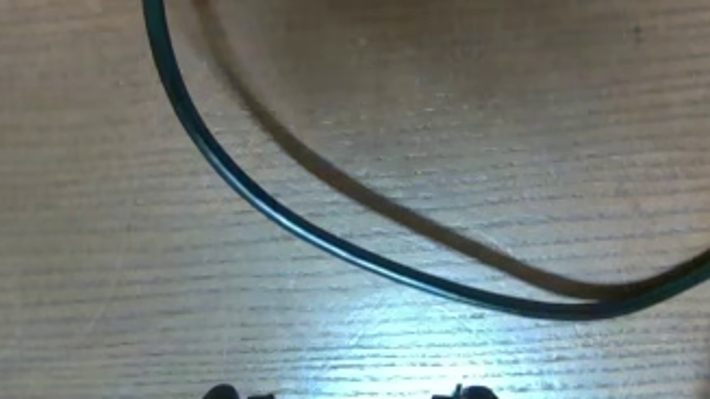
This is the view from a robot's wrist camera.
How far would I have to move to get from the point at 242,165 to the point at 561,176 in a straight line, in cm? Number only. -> 8.3
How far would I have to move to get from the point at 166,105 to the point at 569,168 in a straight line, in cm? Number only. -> 10.6
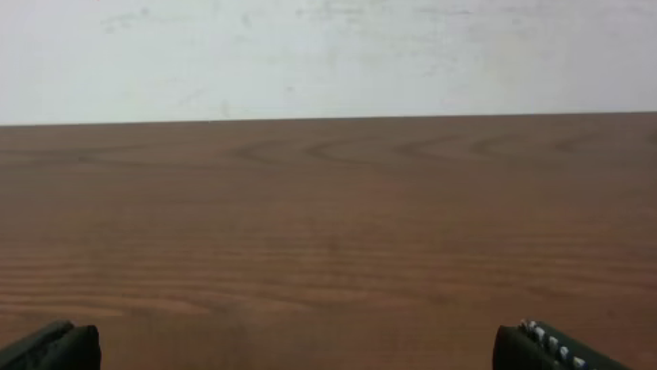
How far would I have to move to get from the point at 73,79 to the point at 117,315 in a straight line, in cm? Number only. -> 38.4
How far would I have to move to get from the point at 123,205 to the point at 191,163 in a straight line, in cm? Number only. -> 10.0
